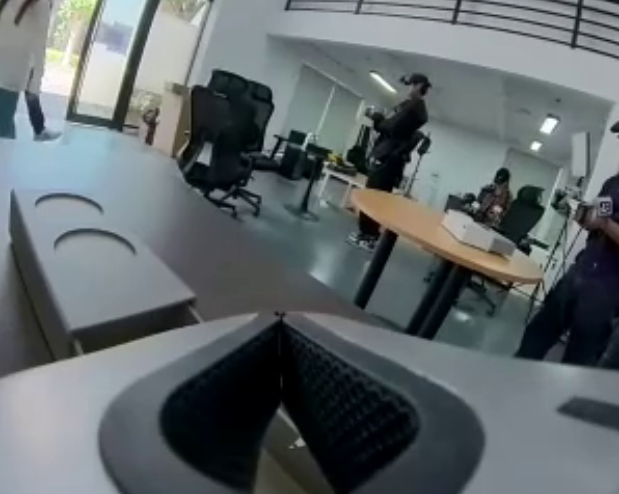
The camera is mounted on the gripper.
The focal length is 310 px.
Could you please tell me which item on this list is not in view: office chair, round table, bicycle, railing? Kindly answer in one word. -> Bicycle
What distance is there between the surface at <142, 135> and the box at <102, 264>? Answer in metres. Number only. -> 4.77
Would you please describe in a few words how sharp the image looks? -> Soft and slightly blurry
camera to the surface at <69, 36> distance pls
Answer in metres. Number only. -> 2.74
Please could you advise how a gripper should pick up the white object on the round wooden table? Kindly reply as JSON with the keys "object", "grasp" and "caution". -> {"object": "white box-like object", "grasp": "grip it gently across two opposite sides and lift it straight up", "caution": "its contents and weight are unknown, so move slowly and keep it level"}
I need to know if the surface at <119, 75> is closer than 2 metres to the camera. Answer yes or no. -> No.
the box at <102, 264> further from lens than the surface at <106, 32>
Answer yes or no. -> No.
